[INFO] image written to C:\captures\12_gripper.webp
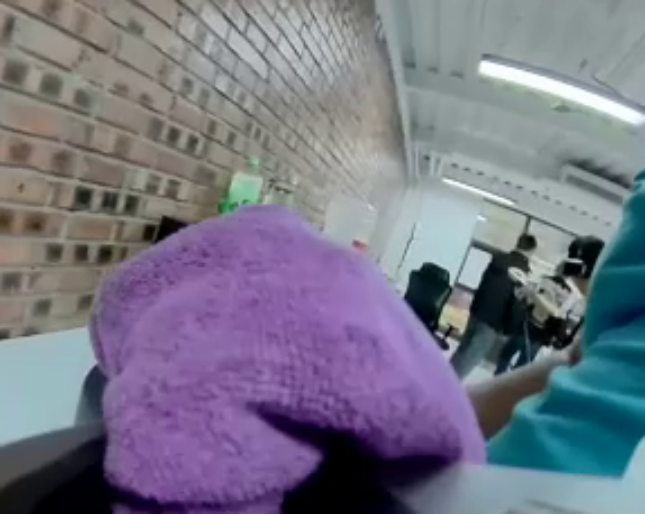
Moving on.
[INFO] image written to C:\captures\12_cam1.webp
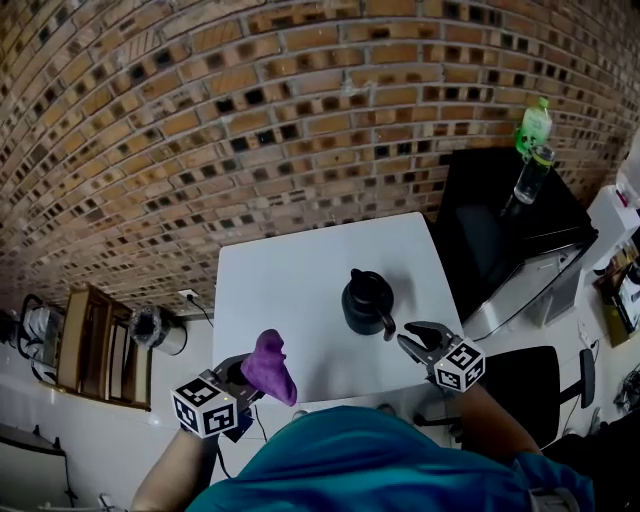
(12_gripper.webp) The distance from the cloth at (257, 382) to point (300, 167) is 147.5 cm.
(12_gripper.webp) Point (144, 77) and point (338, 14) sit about 112.2 cm from each other.
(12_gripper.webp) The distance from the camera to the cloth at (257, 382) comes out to 5.3 cm.
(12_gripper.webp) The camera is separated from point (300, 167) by 147.0 cm.
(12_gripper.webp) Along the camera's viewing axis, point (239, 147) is 97.2 cm out.
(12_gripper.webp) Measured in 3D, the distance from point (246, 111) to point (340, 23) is 81.4 cm.
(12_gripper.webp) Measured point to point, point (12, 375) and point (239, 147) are 84.2 cm apart.
